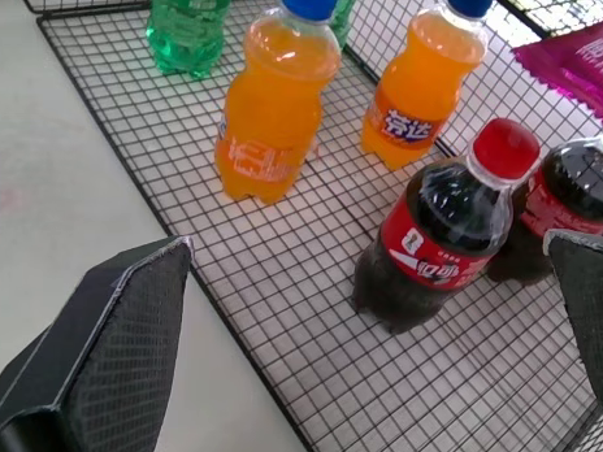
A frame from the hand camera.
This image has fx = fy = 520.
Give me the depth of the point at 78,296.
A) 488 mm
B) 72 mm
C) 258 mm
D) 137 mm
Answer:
B
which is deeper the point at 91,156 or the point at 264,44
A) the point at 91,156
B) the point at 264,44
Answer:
A
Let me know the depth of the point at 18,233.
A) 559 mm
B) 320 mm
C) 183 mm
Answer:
B
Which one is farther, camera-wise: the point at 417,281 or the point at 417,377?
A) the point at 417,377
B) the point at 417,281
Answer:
A
